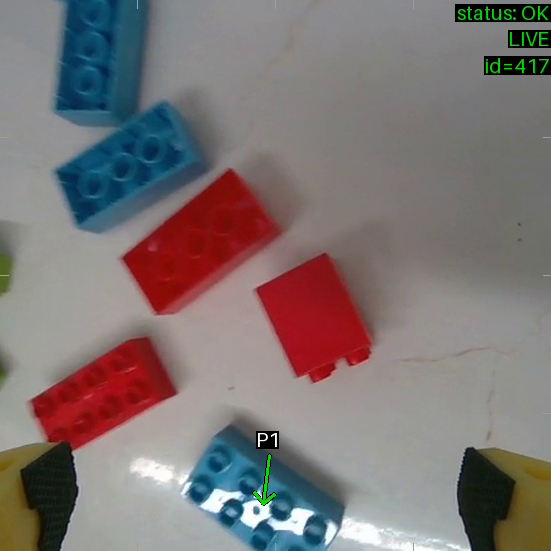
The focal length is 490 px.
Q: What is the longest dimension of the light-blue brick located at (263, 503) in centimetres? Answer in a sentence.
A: In the real world, the longest dimension of the light-blue brick located at (263, 503) is about 6.3 cm.
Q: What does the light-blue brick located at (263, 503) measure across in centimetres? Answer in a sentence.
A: The real width of the light-blue brick located at (263, 503) is roughly 3.5 cm.
